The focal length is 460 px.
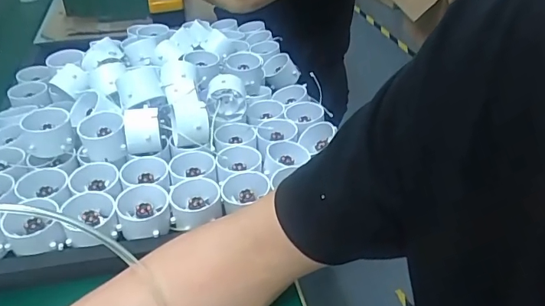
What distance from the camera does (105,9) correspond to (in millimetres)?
971

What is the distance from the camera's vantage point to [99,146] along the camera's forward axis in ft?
1.59

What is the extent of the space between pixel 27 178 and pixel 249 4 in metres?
0.60

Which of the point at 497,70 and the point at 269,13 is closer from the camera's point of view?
the point at 497,70

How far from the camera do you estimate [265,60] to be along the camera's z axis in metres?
0.71

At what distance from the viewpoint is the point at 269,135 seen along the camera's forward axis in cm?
54.7

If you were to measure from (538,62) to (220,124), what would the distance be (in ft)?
1.22

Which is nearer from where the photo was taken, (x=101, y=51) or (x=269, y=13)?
(x=101, y=51)

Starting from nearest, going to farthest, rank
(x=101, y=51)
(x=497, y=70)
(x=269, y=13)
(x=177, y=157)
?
(x=497, y=70) < (x=177, y=157) < (x=101, y=51) < (x=269, y=13)

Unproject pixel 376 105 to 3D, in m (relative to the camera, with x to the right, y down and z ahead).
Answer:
(0.072, -0.033, 0.318)

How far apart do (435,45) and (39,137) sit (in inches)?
16.38

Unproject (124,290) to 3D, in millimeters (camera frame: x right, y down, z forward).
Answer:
(-108, 100, 335)

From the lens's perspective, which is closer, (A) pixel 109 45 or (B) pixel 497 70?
(B) pixel 497 70

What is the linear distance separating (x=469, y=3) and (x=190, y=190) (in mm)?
308

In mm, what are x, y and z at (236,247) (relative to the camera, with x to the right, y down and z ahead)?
(-28, 74, 357)

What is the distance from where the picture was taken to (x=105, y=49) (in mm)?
635

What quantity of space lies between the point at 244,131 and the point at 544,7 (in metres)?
0.36

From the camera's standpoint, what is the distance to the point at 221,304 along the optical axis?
13.86 inches

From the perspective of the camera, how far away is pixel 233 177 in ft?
1.56

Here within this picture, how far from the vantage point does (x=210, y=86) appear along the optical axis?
0.54 meters

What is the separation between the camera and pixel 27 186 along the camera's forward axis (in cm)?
46.6

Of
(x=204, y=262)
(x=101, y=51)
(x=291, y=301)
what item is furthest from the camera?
(x=101, y=51)

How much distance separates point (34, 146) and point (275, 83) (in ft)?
1.12
